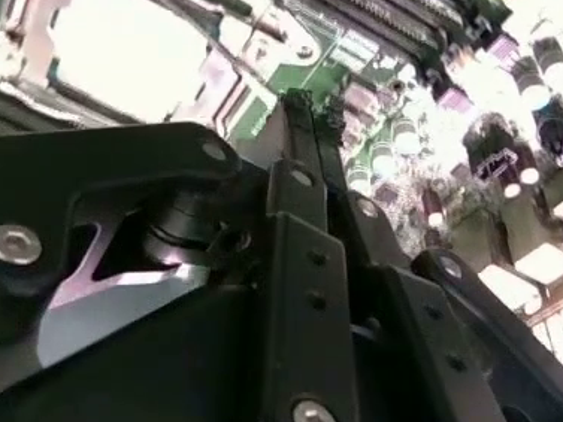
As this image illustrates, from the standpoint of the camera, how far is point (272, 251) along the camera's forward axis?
3.49 inches

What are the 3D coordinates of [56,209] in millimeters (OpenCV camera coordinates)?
(-30, 0, 79)

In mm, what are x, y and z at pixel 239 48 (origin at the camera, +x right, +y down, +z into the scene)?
(-13, -50, 179)

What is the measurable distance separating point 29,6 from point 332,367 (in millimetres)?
153

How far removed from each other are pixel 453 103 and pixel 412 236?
0.08 m

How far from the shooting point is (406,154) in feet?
0.69

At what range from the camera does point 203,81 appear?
0.613 ft

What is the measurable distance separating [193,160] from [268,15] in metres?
0.09

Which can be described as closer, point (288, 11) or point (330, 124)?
point (330, 124)

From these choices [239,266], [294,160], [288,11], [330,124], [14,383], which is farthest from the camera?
[288,11]

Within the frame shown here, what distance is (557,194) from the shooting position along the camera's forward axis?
20.4cm

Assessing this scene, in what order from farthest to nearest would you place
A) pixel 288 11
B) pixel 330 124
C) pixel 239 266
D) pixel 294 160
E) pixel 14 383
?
pixel 288 11 > pixel 330 124 > pixel 294 160 > pixel 239 266 > pixel 14 383

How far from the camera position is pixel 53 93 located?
0.20m

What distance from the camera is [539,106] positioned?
0.18 meters

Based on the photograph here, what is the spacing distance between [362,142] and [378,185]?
22 mm

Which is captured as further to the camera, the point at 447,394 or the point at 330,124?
the point at 330,124

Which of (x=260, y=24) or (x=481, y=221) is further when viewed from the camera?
(x=481, y=221)

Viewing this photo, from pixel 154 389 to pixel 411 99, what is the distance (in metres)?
0.15

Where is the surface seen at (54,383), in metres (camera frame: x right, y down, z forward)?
(-0.024, 0.018, 0.062)

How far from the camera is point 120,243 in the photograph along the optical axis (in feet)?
0.35

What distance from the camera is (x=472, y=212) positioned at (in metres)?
0.23

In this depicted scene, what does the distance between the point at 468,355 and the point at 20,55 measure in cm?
16.5

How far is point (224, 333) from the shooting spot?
0.08 meters
